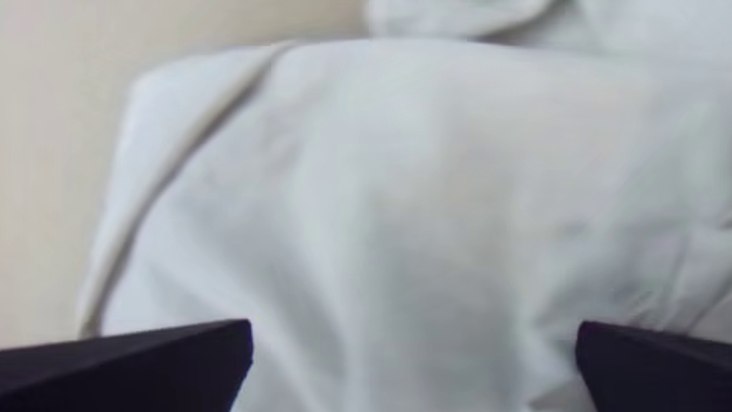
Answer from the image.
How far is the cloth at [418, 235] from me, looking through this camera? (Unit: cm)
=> approx. 12.3 cm
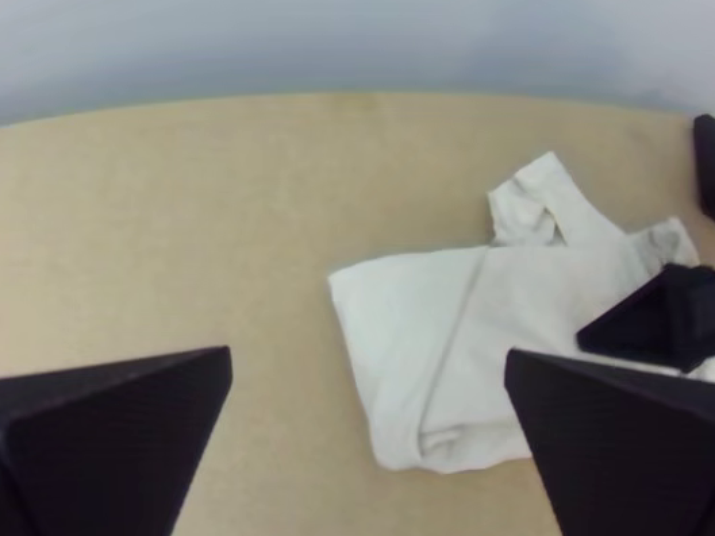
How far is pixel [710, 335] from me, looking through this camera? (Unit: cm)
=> approx. 18.6 cm
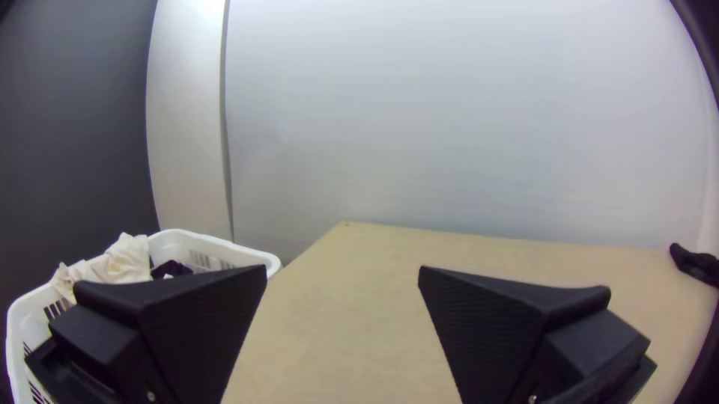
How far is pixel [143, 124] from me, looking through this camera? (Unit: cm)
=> approx. 77.5 cm
